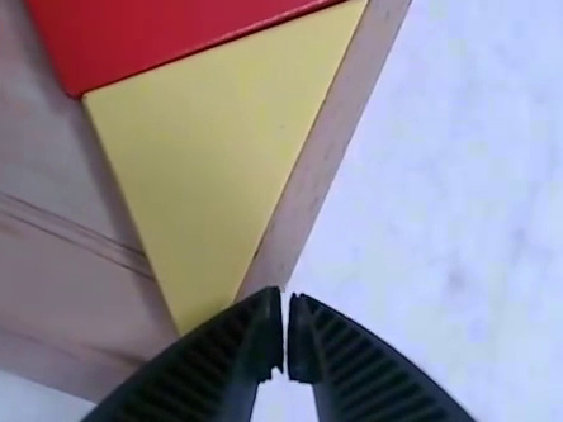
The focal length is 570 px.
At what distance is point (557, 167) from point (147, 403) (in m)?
0.115

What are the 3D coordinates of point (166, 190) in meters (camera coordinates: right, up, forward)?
(-0.026, 0.005, 0.134)

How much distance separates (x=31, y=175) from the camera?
136 millimetres

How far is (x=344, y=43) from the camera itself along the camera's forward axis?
133 millimetres

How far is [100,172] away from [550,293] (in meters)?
0.118

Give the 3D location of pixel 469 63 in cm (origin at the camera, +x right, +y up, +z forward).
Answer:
(4.7, 3.7, 14.2)

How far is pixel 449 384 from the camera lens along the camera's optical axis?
14.8 centimetres

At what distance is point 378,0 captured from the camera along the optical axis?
134mm

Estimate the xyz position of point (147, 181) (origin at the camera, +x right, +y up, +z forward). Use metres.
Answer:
(-0.030, 0.007, 0.133)

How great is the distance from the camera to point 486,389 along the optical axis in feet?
0.489

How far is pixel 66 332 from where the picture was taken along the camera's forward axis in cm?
13.9

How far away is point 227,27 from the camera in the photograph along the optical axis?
13.1 cm

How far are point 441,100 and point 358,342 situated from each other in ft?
0.226

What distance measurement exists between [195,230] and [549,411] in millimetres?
106

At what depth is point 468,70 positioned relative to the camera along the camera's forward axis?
0.142m

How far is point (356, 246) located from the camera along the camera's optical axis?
14.4 centimetres

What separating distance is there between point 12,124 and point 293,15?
0.225ft

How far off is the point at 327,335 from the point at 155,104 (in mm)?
65
